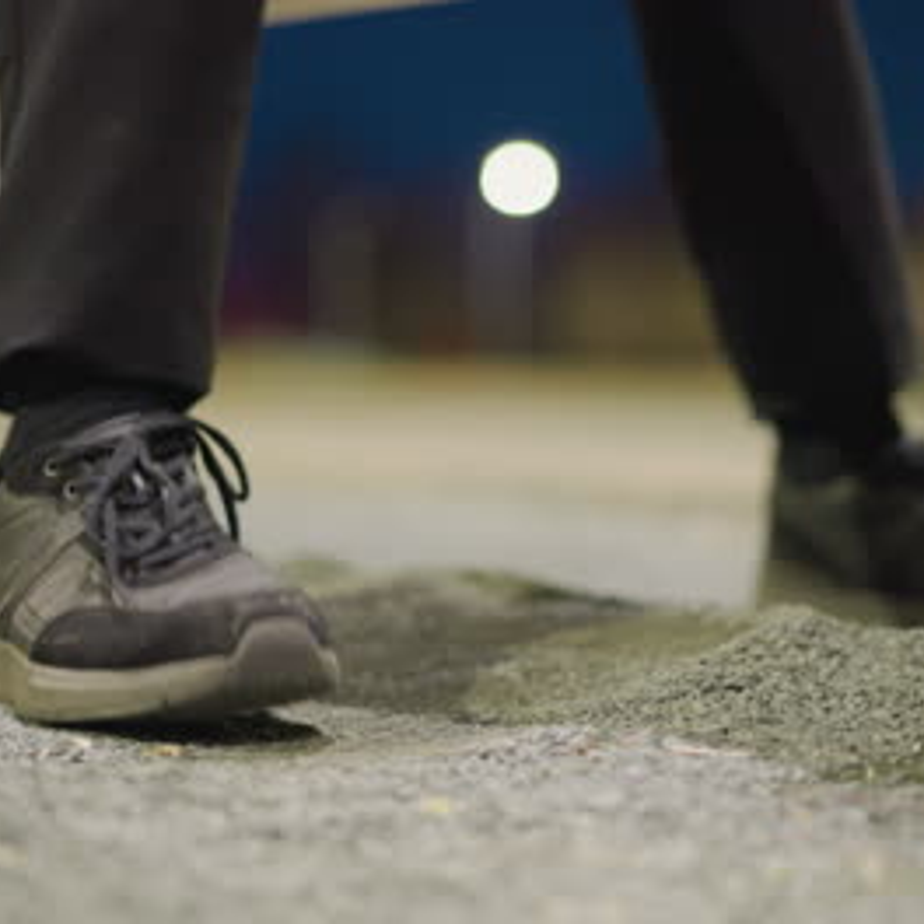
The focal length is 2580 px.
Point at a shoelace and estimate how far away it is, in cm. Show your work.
Position in the image: (155, 495)
Edge pixels: (64, 491), (246, 484)
Apparent size = √((246 - 64)² + (491 - 484)²) = 182 px
Physical size ≈ 9.3 cm
Distance from the camera = focal length × physical size / apparent size = 2580 × 9.3 / 182 = 131.8 cm
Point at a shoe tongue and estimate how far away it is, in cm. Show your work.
Position in the image: (131, 428)
Edge pixels: (64, 442), (187, 421)
Apparent size = √((187 - 64)² + (442 - 421)²) = 125 px
Physical size ≈ 6.4 cm
Distance from the camera = focal length × physical size / apparent size = 2580 × 6.4 / 125 = 132.1 cm
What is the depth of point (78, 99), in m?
1.301
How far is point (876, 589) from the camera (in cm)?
174.2
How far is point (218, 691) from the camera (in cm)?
125.5
